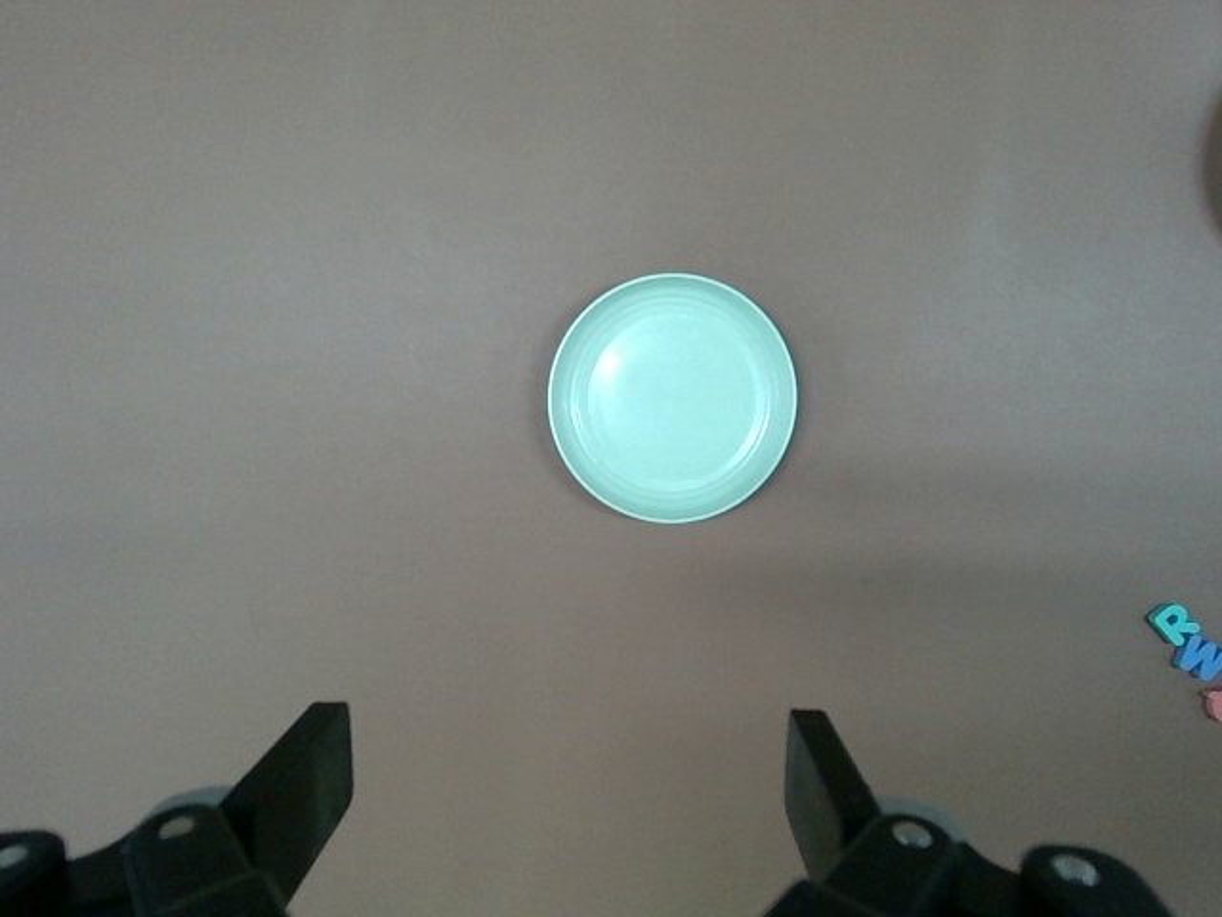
[request] How wide must the gripper open to fit around the mint green plate? Give it in centimeters.
[reply] I'd estimate 19.8 centimetres.
[request] Distance of the teal letter located at (1169,619) from the lens? Give it in centimeters.
[reply] Somewhere near 62.9 centimetres.
[request] Using depth, how far is the mint green plate located at (673,390) from the teal letter located at (1169,619)? Give it in centimeters.
[reply] The distance is about 47.0 centimetres.
[request] What's the depth to the mint green plate? Give it in centimeters.
[reply] Approximately 61.3 centimetres.
